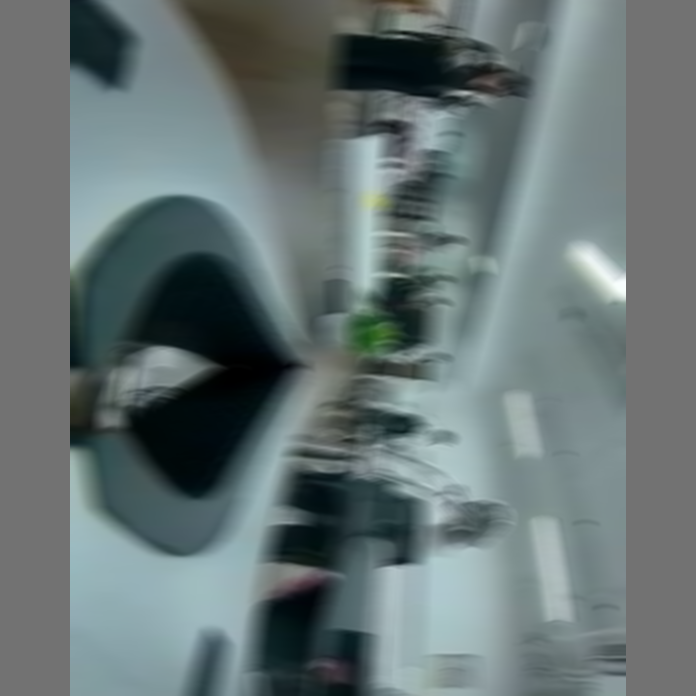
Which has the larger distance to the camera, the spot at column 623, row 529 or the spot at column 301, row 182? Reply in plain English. It's the spot at column 623, row 529.
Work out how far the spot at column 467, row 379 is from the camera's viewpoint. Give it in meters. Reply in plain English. 5.3 m.
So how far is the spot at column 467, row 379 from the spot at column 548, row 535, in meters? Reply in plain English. About 3.3 m apart.
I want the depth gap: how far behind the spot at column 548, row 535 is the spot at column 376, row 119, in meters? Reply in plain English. Roughly 1.5 m farther from the camera.
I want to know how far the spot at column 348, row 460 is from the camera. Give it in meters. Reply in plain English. About 0.3 m.
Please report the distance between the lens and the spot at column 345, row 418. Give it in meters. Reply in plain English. The spot at column 345, row 418 sits about 3.9 m away.
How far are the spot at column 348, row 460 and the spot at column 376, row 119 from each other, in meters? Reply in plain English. Roughly 5.0 m in a straight line.
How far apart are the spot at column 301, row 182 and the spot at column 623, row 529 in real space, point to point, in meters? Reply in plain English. Looks like 3.8 m.
